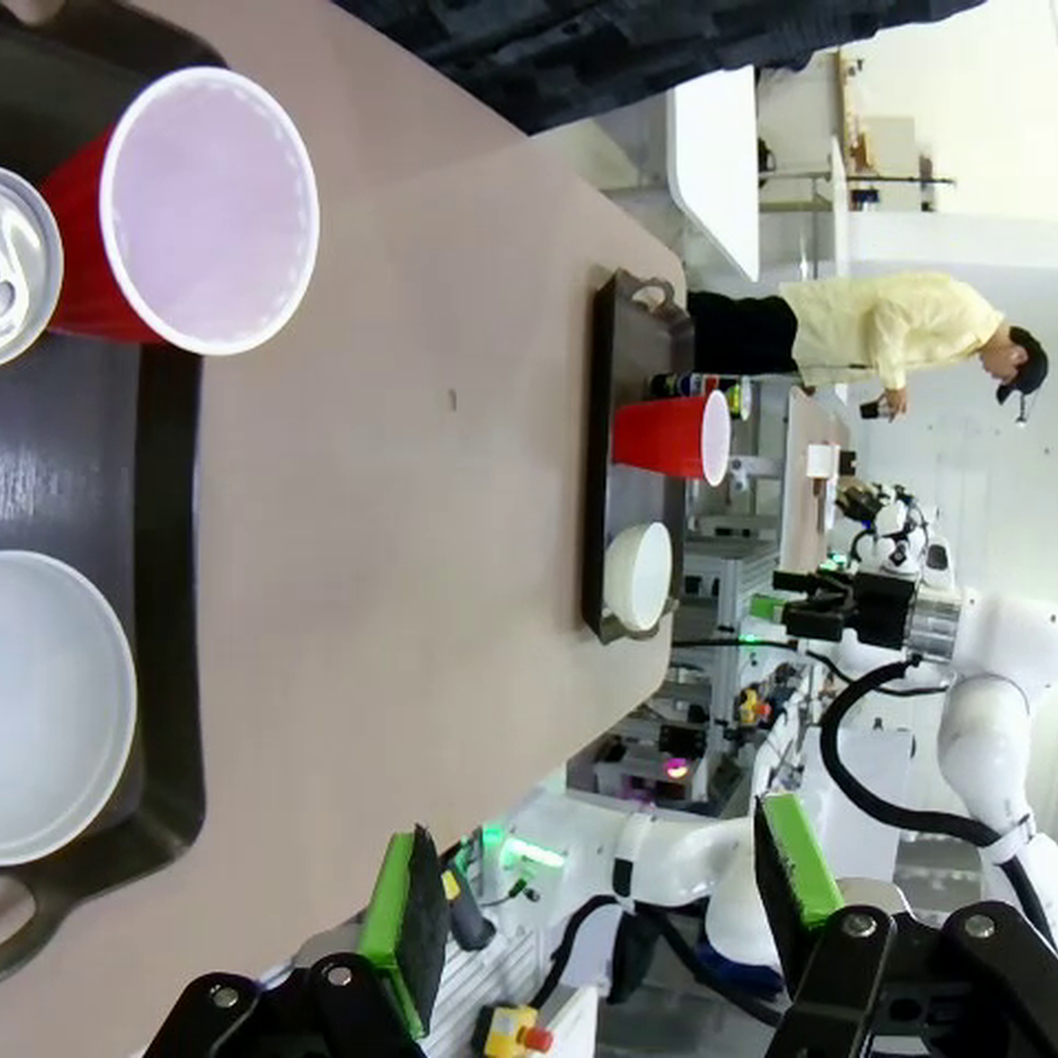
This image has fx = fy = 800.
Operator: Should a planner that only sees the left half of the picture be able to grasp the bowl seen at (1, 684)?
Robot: Yes
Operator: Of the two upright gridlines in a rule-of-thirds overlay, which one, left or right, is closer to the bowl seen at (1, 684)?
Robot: Left
